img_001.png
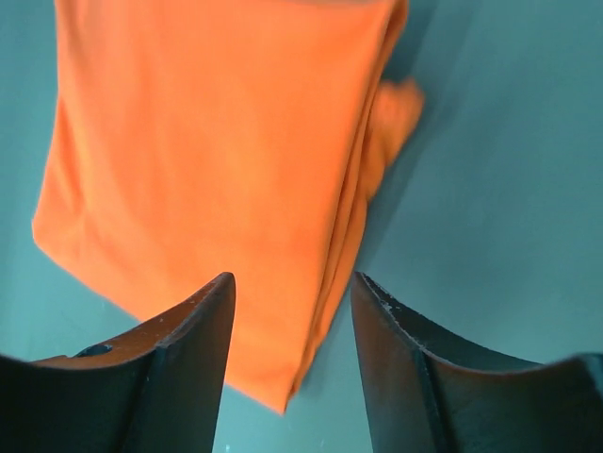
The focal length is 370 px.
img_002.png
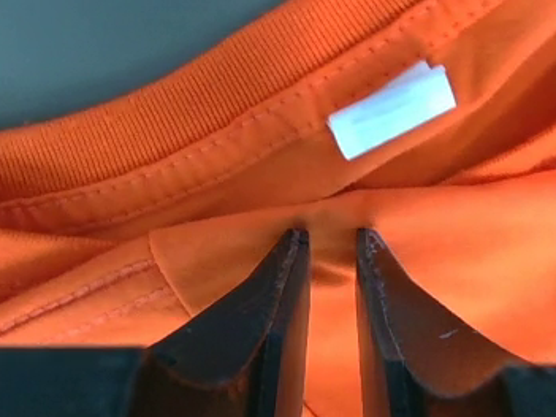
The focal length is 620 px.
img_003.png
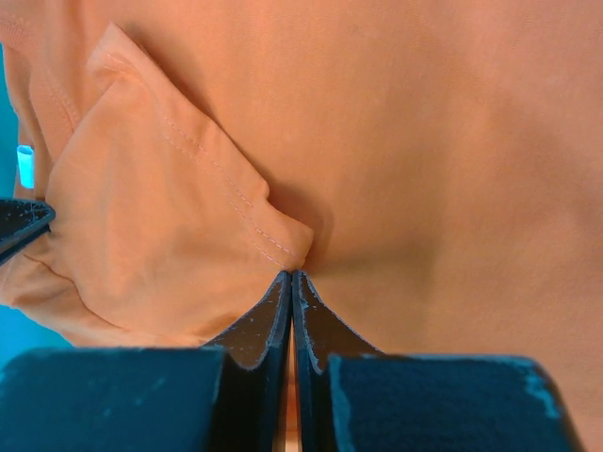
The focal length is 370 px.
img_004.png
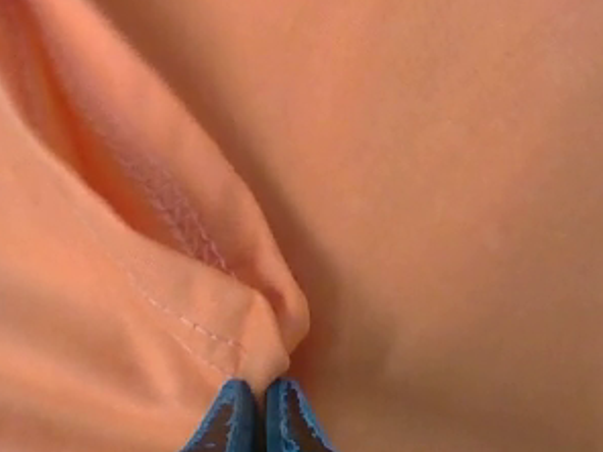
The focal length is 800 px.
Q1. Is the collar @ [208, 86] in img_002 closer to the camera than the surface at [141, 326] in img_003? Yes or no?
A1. yes

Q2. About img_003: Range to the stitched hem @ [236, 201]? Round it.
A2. 16 cm

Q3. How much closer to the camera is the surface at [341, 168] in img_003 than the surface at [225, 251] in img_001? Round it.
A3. 6 cm

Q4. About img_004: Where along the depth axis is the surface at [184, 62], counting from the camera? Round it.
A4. 17 cm

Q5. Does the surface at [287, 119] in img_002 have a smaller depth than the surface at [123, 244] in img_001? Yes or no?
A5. yes

